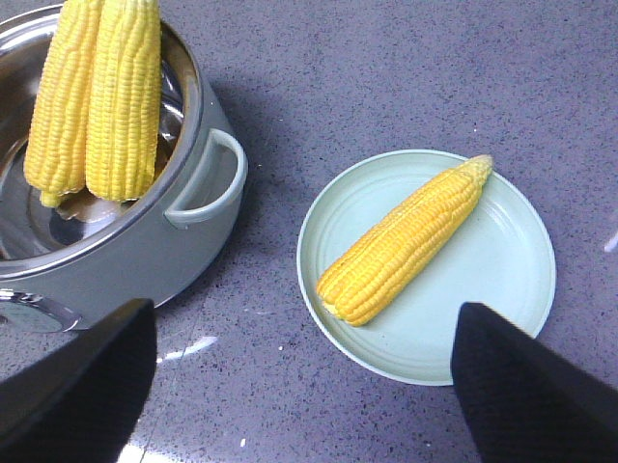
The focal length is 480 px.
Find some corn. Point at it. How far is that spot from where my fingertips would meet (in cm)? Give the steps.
Where the fingertips would meet: pixel (309, 337), depth ≈ 12.0 cm
Corn: pixel (368, 277), depth ≈ 35.2 cm
Ahead = object depth - fingertip depth = 35.2 - 12.0 = 23.2 cm
Right of the fingertips ≈ 4.3 cm
Down from the fingertips ≈ 1.4 cm
Straight-line distance = √(ahead² + right² + down²) = √(23.2² + 4.3² + 1.4²) = 23.6 cm
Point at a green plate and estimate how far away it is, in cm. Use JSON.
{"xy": [496, 262], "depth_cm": 38.6}
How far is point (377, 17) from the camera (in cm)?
53.9
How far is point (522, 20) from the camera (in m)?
0.515
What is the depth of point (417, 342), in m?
0.368
